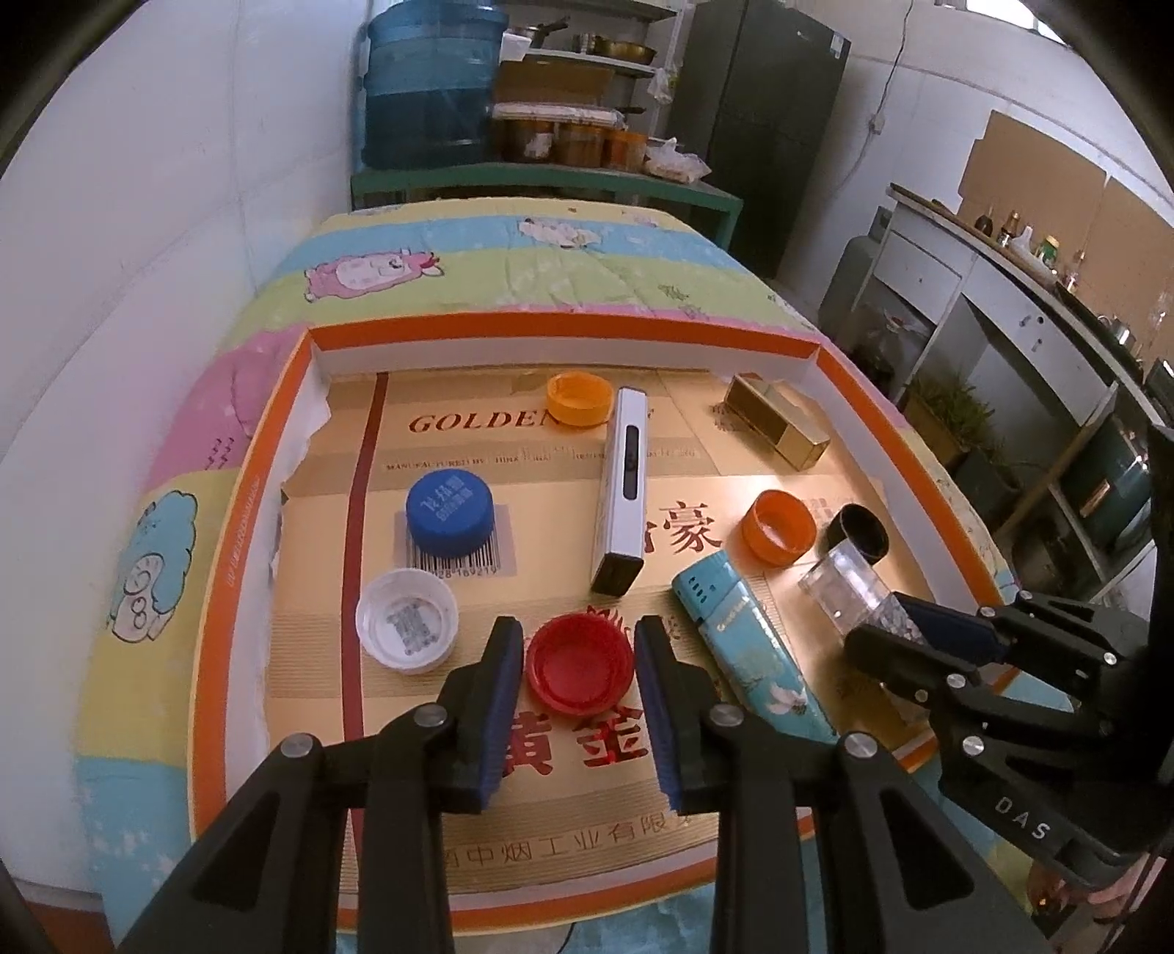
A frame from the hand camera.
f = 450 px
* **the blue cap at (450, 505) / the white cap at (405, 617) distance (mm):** 38
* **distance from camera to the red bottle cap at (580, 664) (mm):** 127
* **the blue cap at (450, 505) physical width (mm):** 28
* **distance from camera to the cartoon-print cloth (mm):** 326
